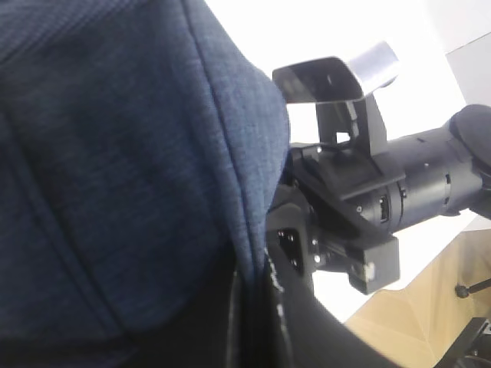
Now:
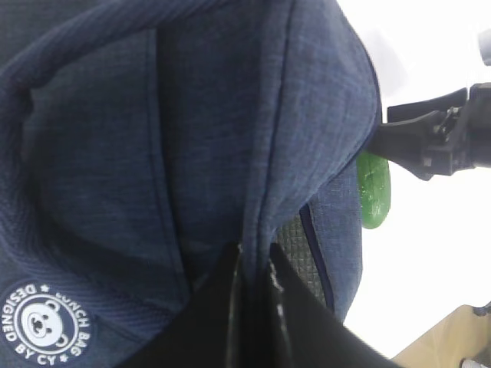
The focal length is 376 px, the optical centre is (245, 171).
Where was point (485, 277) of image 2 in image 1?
[404, 253]
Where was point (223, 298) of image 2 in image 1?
on the gripper
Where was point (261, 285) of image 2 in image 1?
on the gripper
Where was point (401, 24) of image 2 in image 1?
[268, 35]
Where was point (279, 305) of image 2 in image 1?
on the gripper
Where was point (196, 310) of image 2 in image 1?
on the gripper
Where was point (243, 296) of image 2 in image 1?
on the gripper
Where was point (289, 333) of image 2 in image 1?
on the gripper
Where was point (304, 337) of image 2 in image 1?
on the gripper
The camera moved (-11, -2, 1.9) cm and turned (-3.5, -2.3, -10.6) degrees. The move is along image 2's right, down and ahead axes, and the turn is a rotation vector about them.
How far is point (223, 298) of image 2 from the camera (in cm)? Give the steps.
In image 1: it moves with the camera, so can't triangulate
Depth by eye ≈ 8.3 cm
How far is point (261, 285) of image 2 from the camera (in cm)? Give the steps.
In image 1: it moves with the camera, so can't triangulate
Depth by eye ≈ 9.5 cm
